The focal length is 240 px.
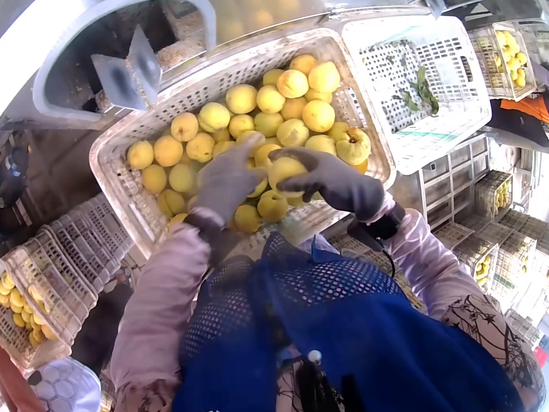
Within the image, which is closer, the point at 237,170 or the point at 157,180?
the point at 237,170

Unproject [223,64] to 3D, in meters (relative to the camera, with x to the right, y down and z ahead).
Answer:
(-0.085, -0.238, 0.352)

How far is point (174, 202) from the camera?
550 millimetres

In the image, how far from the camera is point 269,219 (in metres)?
0.540

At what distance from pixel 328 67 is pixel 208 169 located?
1.025 ft

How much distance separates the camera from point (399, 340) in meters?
0.161

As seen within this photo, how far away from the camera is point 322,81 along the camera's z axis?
441 mm

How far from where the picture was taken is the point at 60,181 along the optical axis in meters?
0.862

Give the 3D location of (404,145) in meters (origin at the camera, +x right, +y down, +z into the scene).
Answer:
(0.386, -0.183, 0.635)

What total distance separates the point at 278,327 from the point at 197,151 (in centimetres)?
44.6

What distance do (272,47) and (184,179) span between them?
35.0 centimetres

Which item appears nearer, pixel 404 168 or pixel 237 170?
pixel 237 170

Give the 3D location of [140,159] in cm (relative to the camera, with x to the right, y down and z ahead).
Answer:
(-30.3, -10.9, 48.2)

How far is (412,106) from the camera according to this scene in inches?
28.62

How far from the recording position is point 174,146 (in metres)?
0.510

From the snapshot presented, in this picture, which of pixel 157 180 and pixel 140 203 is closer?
pixel 140 203

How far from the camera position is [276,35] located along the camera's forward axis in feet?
1.185

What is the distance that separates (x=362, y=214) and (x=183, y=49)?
35.9 centimetres

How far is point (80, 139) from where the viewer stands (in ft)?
3.583

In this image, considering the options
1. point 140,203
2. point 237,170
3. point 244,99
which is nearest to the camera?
point 237,170

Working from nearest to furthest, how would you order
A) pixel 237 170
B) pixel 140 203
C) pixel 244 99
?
pixel 237 170, pixel 140 203, pixel 244 99

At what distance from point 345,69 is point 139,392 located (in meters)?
0.596

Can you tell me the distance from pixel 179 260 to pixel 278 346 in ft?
0.611
